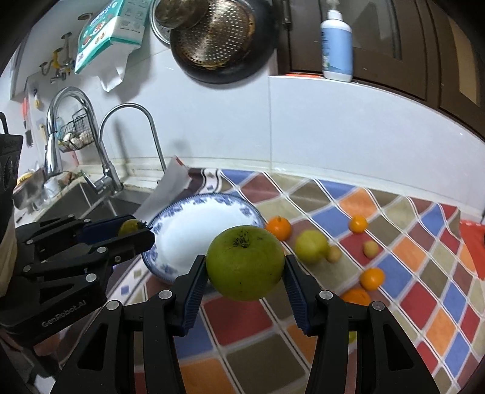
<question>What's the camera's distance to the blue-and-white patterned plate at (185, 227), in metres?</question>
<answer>0.337 m</answer>
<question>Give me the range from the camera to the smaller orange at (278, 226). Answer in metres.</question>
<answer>0.286 m</answer>
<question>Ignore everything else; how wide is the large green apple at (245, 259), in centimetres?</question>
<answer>4.6 cm</answer>
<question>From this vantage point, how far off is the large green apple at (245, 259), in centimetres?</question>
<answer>9.8 cm</answer>
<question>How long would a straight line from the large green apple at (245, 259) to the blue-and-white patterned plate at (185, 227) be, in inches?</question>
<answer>10.4 in</answer>
